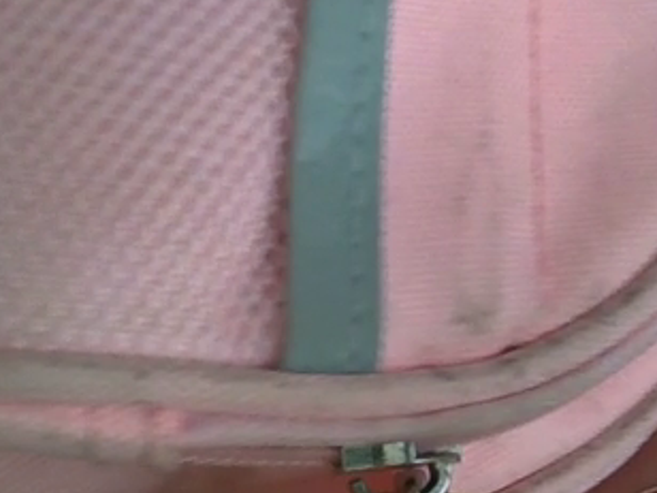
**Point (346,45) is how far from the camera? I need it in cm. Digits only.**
8.1

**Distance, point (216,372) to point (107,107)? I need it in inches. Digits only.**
1.0

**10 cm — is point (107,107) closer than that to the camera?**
yes

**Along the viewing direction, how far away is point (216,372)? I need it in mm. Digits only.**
78

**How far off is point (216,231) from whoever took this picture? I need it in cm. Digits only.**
7.9

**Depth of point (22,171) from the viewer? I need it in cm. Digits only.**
7.6

